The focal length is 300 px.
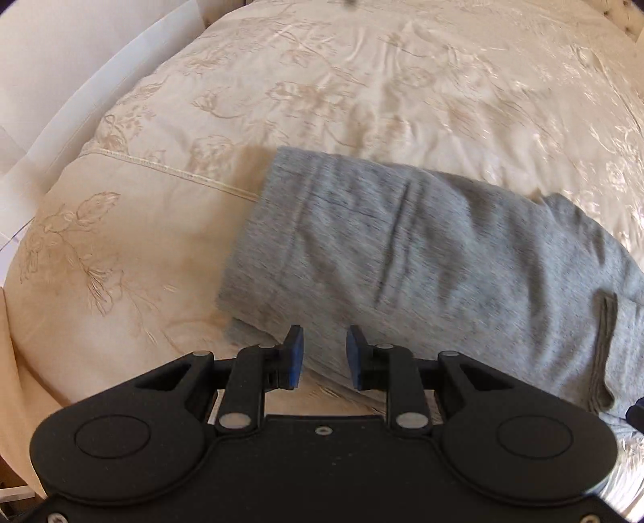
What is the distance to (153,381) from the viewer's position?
2.85 inches

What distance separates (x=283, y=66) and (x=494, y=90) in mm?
284

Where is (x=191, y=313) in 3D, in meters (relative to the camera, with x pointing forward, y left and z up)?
(0.219, 0.105, -0.040)

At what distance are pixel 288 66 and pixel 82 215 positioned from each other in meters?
0.296

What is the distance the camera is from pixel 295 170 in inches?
9.51

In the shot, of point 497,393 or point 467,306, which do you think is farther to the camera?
point 467,306

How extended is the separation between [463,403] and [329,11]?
58.3 centimetres

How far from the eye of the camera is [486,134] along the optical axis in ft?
0.933

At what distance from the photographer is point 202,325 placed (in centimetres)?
21.7

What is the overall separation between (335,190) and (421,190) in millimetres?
70

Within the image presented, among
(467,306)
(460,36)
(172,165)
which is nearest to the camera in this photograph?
(467,306)

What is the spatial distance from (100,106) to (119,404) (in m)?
1.157

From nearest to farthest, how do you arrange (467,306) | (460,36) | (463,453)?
(463,453)
(467,306)
(460,36)

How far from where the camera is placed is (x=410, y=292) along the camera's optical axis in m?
0.208

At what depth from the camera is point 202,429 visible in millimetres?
54

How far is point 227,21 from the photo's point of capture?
40.4 cm

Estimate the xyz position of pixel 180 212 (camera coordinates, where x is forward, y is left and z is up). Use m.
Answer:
(0.247, 0.130, 0.045)

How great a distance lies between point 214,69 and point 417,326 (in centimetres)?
38.8

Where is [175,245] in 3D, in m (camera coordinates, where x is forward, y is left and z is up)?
(0.236, 0.128, 0.014)

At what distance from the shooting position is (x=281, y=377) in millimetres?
97

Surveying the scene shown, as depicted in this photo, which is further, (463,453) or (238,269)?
(238,269)

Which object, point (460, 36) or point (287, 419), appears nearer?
point (287, 419)

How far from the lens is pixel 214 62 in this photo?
330 mm
